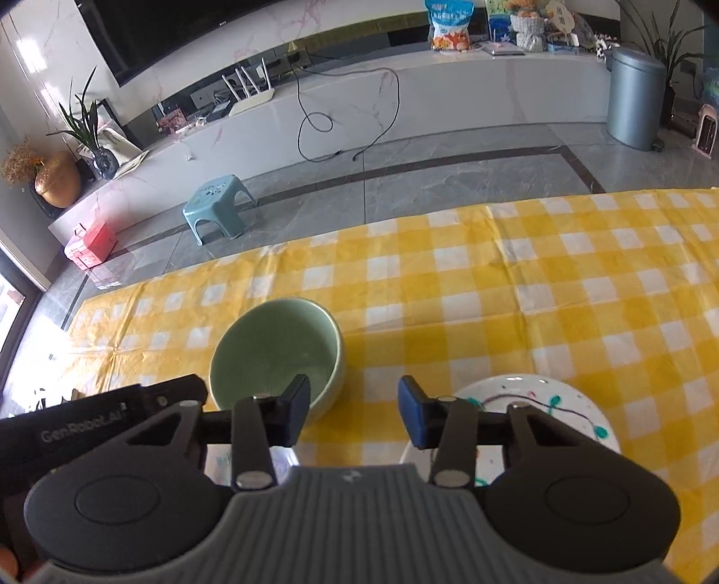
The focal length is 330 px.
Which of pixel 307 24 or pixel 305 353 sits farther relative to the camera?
pixel 307 24

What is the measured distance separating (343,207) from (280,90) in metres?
0.596

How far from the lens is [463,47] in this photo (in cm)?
98.5

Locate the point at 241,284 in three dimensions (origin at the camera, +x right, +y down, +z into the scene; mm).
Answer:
(-117, -19, 336)

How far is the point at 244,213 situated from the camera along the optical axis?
1182mm

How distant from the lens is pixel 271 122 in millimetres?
1131

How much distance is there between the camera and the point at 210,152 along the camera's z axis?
1219 millimetres

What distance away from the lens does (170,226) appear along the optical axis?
1.328 m

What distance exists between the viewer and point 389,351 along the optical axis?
0.806ft

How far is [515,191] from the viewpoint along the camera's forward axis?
882 millimetres

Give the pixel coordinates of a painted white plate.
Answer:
(552, 404)

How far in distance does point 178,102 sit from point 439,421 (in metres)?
1.760

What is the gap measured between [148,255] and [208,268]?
1158mm

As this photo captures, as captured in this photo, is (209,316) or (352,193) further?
(352,193)

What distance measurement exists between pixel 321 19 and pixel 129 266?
4.393 ft

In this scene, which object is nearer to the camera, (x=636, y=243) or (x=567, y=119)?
(x=636, y=243)

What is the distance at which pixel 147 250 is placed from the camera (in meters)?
1.289

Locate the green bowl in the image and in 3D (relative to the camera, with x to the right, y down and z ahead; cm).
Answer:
[277,350], at (-5.7, 3.5, 24.3)

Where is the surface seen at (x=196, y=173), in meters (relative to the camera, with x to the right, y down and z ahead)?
(-0.696, -0.569, 1.289)
